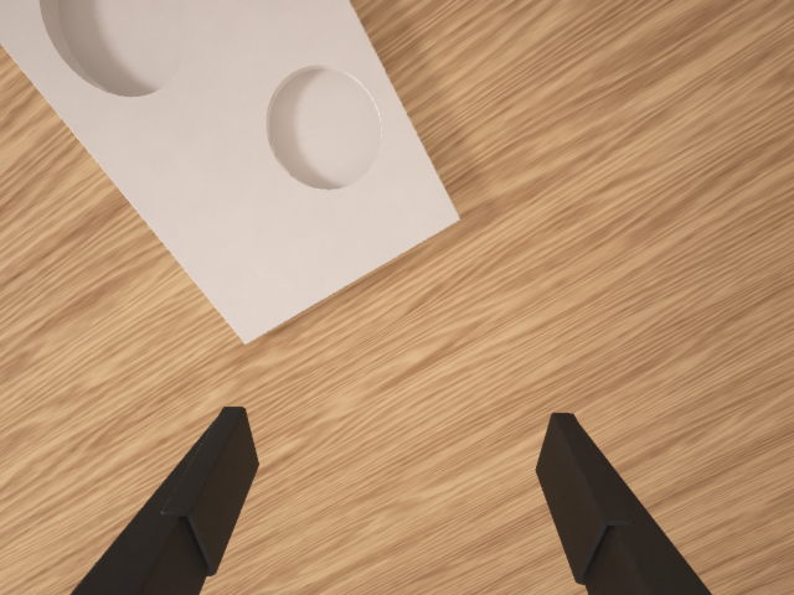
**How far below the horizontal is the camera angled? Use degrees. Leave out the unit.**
71

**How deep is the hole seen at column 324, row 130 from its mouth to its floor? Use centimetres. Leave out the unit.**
0.6

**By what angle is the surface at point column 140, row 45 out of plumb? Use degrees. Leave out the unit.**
90

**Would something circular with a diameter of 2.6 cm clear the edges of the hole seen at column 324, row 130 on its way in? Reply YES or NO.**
YES.

